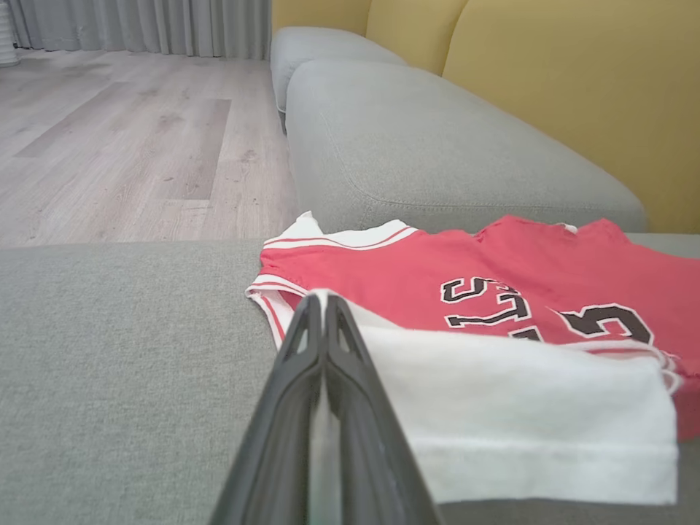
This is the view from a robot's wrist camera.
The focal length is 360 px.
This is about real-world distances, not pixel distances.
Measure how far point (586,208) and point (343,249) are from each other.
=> About 47.8 cm, straight-line.
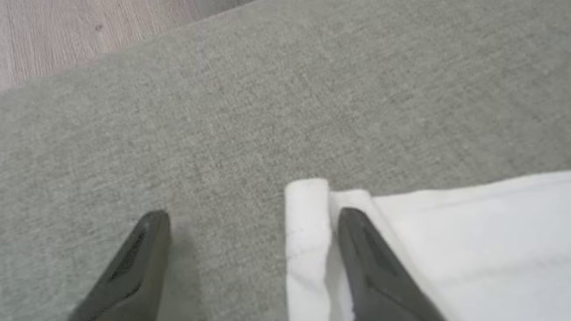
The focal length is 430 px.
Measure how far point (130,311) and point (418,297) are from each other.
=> About 5.2 cm, straight-line.
